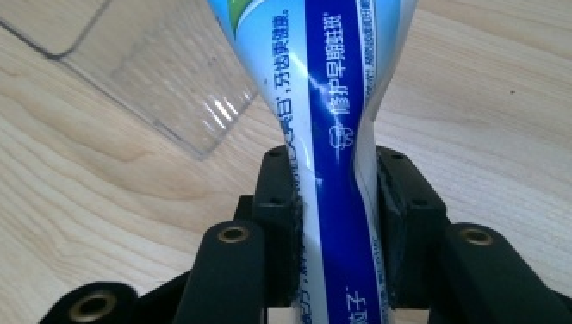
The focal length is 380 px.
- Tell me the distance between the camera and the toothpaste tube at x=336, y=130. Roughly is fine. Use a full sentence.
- From the lens, the toothpaste tube at x=336, y=130 is about 82 millimetres away.
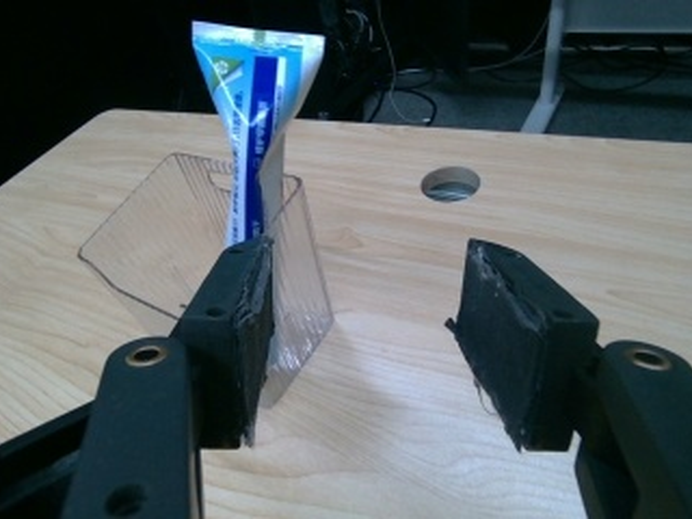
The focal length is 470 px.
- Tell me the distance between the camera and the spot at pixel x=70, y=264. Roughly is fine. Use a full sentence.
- From the lens, the spot at pixel x=70, y=264 is about 432 millimetres away.
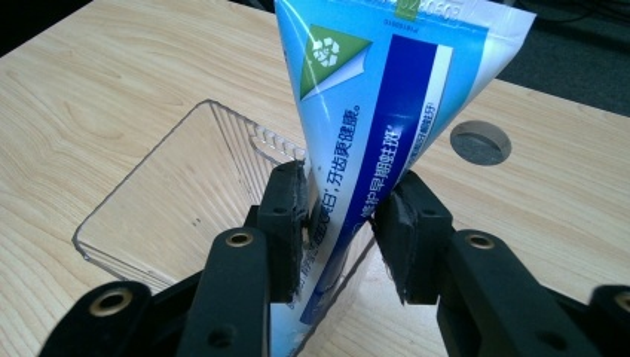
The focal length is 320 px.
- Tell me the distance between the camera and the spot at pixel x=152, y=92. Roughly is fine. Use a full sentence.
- From the lens, the spot at pixel x=152, y=92 is about 345 millimetres away.
